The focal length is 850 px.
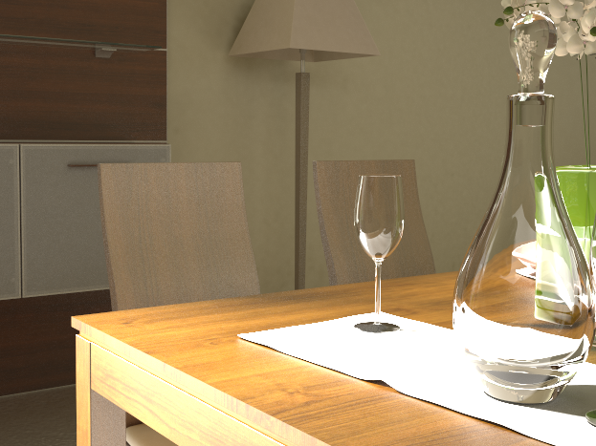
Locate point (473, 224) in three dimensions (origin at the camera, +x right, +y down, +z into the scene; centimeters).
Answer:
(104, 1, 505)

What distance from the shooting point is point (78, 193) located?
320 centimetres

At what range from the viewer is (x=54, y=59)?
344 cm

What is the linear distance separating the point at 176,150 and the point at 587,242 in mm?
2846

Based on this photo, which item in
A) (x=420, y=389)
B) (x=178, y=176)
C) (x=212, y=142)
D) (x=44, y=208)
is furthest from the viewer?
(x=212, y=142)

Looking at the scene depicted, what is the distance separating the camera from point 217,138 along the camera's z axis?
156 inches

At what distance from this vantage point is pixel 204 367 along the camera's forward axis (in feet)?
3.52

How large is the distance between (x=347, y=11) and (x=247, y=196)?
1.00 metres

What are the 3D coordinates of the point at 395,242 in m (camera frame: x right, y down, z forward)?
(0.14, 0.03, 1.25)

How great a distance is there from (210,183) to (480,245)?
1.10m

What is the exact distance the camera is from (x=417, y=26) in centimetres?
465

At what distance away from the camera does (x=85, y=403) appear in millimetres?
1330

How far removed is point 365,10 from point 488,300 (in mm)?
3727

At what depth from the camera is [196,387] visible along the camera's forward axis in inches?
40.2

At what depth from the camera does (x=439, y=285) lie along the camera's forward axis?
168 centimetres

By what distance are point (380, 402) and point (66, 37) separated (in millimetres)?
2894

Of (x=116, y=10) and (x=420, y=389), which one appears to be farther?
(x=116, y=10)

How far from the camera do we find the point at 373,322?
131cm

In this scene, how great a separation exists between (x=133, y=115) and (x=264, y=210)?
848 millimetres

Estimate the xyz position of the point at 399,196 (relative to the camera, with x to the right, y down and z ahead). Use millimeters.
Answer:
(148, -39, 1246)

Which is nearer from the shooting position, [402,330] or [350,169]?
[402,330]

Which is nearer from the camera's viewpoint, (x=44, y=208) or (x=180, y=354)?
(x=180, y=354)

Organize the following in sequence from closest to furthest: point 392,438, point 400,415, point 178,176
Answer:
point 392,438
point 400,415
point 178,176
